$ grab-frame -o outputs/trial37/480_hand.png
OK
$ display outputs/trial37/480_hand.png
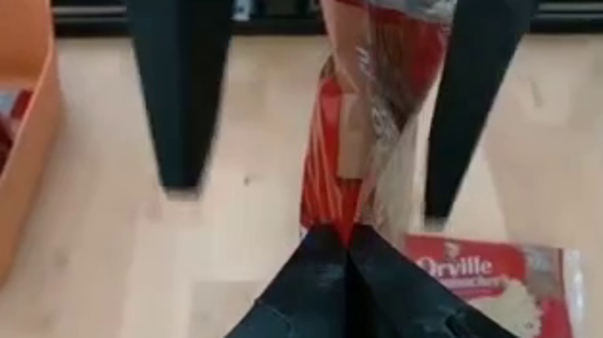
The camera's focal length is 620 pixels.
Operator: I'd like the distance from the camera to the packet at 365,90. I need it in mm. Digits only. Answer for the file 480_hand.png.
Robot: 110
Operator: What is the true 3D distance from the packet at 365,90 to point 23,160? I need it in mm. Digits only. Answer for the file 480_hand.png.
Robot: 400
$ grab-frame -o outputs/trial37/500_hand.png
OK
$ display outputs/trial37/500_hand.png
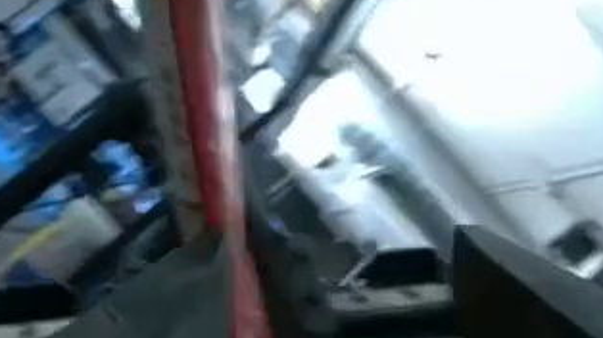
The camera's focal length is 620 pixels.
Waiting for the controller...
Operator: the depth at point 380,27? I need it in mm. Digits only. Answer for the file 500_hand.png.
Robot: 3400
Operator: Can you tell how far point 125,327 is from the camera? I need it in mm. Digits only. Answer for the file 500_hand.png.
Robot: 69
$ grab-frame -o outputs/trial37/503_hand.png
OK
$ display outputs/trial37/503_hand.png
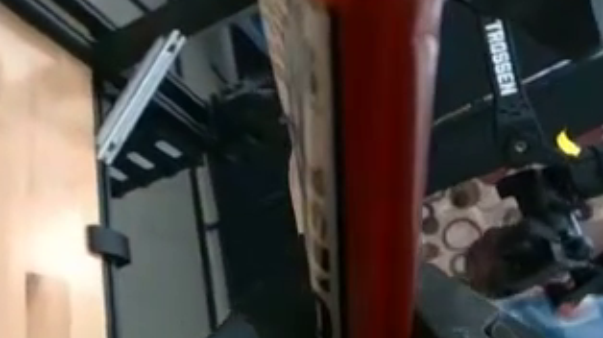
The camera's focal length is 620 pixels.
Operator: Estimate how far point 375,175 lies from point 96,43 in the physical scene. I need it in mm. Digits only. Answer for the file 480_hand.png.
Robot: 573
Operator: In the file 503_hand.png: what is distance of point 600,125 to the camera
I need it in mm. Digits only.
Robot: 1887
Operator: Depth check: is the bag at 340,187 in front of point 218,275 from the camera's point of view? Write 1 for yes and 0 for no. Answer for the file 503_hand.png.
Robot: 1
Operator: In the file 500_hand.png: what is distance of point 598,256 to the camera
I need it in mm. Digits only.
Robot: 3245
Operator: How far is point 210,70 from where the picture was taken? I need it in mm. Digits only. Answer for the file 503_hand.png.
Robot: 3356
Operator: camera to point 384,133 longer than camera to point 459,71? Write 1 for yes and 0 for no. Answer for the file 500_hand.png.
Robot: 1
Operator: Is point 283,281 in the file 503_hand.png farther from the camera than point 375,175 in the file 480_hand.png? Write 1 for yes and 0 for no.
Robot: 0
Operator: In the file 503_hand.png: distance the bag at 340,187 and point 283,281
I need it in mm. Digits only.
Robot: 28
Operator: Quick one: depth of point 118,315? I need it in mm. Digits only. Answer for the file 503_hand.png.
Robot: 544
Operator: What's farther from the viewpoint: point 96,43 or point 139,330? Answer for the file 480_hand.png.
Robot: point 96,43
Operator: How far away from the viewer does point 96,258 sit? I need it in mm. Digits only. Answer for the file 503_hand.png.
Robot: 546
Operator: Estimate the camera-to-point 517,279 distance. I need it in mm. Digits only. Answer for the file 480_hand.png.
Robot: 433
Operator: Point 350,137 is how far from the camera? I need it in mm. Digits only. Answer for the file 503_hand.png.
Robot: 56
